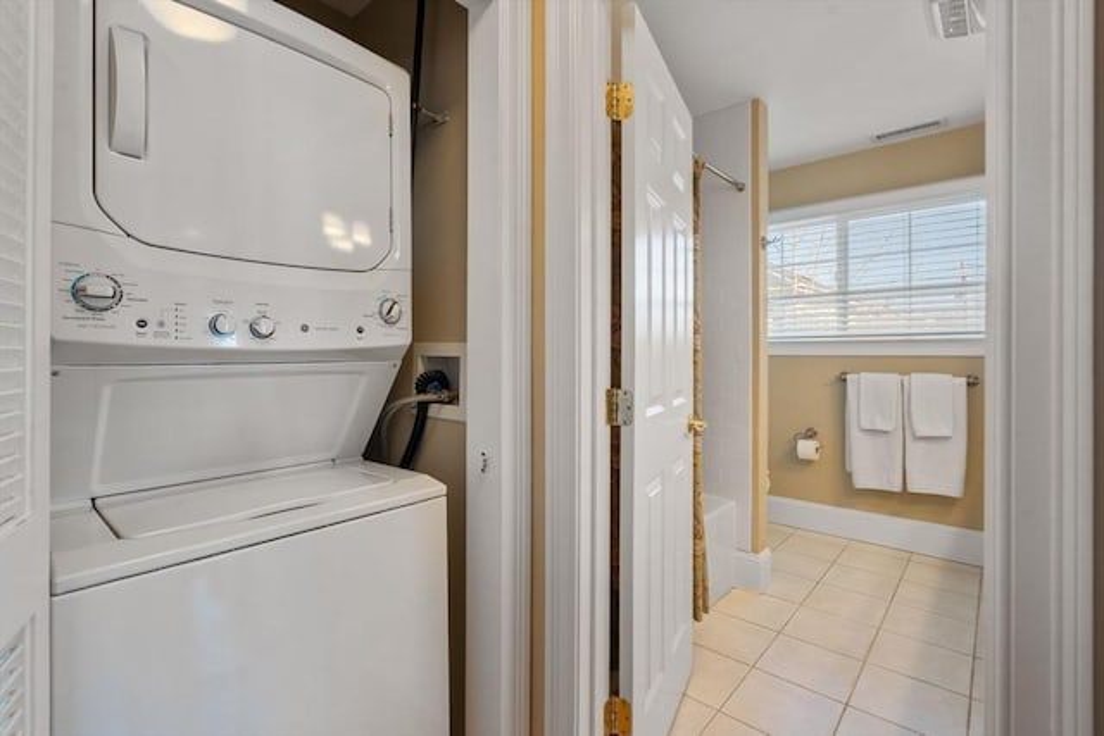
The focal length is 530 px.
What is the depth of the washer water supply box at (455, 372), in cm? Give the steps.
Edge pixels: (440, 342), (440, 419)
Physical size ≈ 20.3 cm
Size in the image = 419 - 342 = 77 px
Depth = focal length · physical size / size in the image = 530 · 20.3 / 77 = 139.7 cm
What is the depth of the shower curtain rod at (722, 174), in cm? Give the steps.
Edge pixels: (694, 162), (745, 187)
Physical size ≈ 26.8 cm
Size in the image = √((745 - 694)² + (187 - 162)²) = 57 px
Depth = focal length · physical size / size in the image = 530 · 26.8 / 57 = 249.2 cm
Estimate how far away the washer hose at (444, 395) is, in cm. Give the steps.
Edge pixels: (431, 369), (412, 468)
Physical size ≈ 27.2 cm
Size in the image = √((431 - 412)² + (468 - 369)²) = 101 px
Depth = focal length · physical size / size in the image = 530 · 27.2 / 101 = 142.7 cm
